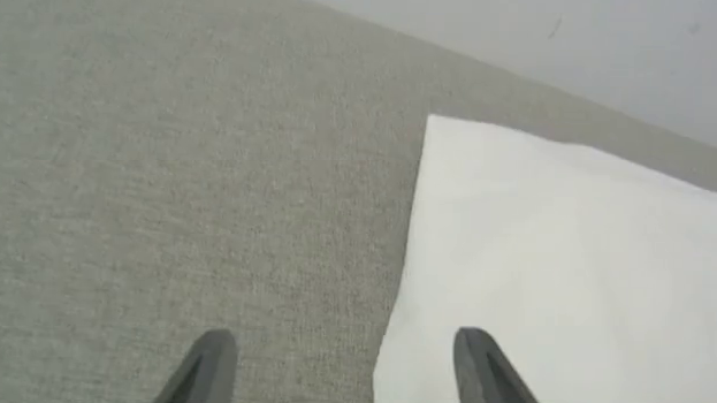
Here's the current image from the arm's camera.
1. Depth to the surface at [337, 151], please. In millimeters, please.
247 mm
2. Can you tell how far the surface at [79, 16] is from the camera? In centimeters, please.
27.1 cm
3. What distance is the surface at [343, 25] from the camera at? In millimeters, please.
358 mm
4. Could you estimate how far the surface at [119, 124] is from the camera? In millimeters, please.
220 mm
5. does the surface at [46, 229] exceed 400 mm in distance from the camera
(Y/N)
N
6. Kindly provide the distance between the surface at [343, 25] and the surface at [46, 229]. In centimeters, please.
23.2 cm
